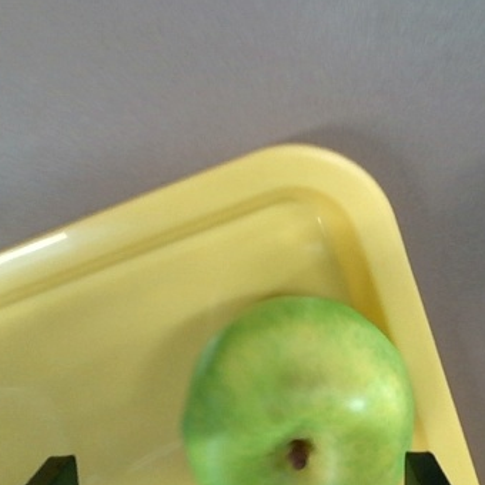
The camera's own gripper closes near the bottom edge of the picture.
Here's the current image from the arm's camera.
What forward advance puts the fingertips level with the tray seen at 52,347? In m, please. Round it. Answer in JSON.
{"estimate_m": 0.06}
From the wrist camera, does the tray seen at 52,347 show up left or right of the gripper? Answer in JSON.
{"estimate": "left"}
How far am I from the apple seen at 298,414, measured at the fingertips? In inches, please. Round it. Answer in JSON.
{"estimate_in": 1}
